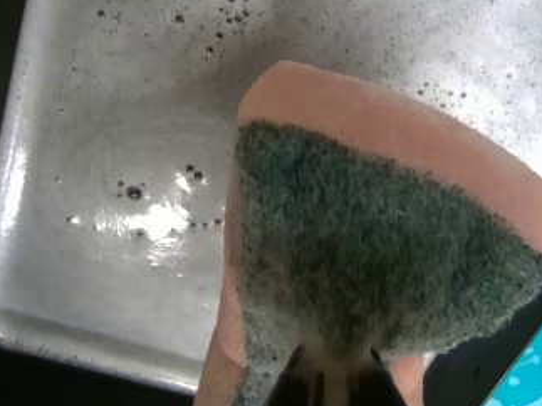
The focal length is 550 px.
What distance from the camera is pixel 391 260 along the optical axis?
0.308ft

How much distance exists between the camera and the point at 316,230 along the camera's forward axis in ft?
0.305

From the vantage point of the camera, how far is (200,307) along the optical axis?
8.33 inches

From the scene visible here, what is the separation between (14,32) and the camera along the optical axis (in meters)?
0.160

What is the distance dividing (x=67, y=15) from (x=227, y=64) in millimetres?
47

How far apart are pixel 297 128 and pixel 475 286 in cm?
4.3

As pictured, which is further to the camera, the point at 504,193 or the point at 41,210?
the point at 41,210

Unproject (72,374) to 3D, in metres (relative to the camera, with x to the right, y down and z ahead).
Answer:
(-0.074, 0.065, 0.220)

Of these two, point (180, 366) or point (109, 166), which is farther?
point (180, 366)

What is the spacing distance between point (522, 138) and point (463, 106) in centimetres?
2.4

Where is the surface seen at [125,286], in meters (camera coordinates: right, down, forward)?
(-0.052, 0.030, 0.208)

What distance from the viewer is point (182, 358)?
0.224 meters

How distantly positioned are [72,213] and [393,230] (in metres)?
0.134

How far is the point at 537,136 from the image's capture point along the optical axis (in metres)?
0.171

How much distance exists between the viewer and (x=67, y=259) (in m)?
0.203

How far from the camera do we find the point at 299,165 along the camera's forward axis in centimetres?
9.0

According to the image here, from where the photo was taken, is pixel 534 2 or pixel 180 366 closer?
pixel 534 2

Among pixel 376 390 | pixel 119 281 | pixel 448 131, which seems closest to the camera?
pixel 376 390

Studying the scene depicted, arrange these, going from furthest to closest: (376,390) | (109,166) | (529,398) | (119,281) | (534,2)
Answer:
1. (529,398)
2. (119,281)
3. (109,166)
4. (534,2)
5. (376,390)

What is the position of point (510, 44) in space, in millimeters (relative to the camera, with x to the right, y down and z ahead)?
(74, -49, 158)

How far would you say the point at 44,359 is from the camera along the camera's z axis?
220mm

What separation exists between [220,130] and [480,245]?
0.339 ft

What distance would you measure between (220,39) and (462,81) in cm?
7.6
